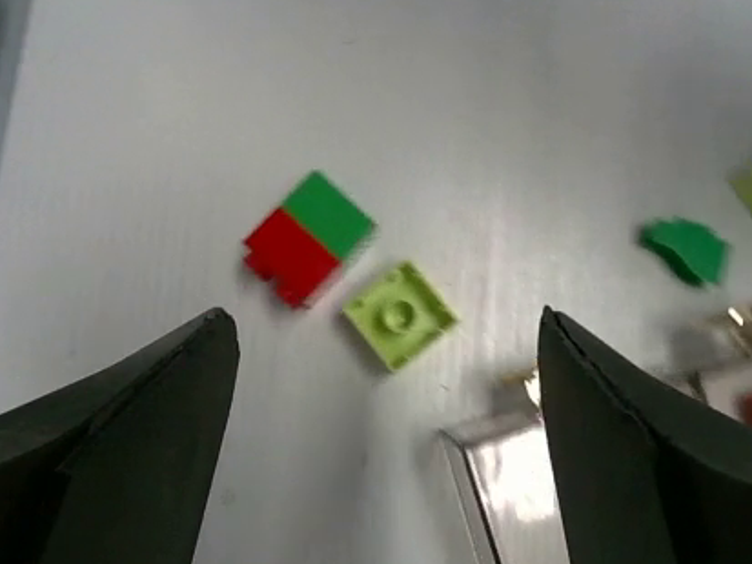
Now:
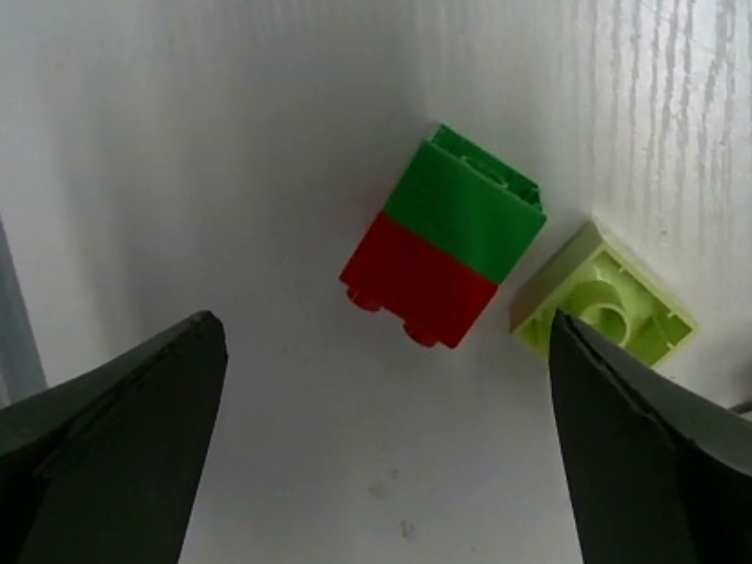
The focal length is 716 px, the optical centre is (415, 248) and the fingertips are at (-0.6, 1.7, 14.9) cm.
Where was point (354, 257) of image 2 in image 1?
[257, 230]
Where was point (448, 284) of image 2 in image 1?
[312, 254]
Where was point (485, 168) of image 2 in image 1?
[344, 195]
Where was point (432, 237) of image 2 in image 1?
[308, 228]
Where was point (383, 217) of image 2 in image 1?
[280, 210]
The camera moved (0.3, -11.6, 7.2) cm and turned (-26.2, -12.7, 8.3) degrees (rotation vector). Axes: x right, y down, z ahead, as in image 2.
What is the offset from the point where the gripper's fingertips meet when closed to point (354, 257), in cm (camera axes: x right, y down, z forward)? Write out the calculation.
Match in image 1: (257, 230)
Lens distortion: small
With the camera's turn undone = (257, 230) rotated by (26.2, 12.7, -8.3) degrees = (385, -107)
Disparity in y = -107 - 257 = -364 px
Pixels from centre = -107 - 248 = -355 px
Depth = (focal length · move down - pixels from centre · move ahead) / disparity = (716 · (-11.6) - (-355) · 7.2) / (-364) = (-8305.6 - (-2556)) / (-364) = -5749.6 / (-364) = 15.8 cm
Right of the camera = (x - centre x) · depth / focal length = (354 - 415) · 15.8 / 716 = -1.3 cm
Down from the camera = (y - centre y) · depth / focal length = (257 - 248) · 15.8 / 716 = 0.2 cm
From the fingertips = (right, down, depth) - fingertips = (-1.3, 0.2, 15.8) - (-0.6, 1.7, 14.9) = (-0.7, -1.5, 0.9) cm
Between the fingers? no
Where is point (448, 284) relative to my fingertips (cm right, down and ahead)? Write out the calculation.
Match in image 1: (312, 254)
Lens distortion: small
With the camera's turn undone = (312, 254) rotated by (26.2, 12.7, -8.3) degrees = (448, -91)
Disparity in y = -91 - 284 = -375 px
Pixels from centre = -91 - 248 = -339 px
Depth = (focal length · move down - pixels from centre · move ahead) / disparity = (716 · (-11.6) - (-339) · 7.2) / (-375) = (-8305.6 - (-2440.8)) / (-375) = -5864.8 / (-375) = 15.6 cm
Right of the camera = (x - centre x) · depth / focal length = (448 - 415) · 15.6 / 716 = 0.7 cm
Down from the camera = (y - centre y) · depth / focal length = (284 - 248) · 15.6 / 716 = 0.8 cm
From the fingertips = (right, down, depth) - fingertips = (0.7, 0.8, 15.6) - (-0.6, 1.7, 14.9) = (1.3, -0.9, 0.7) cm
Between the fingers? maybe
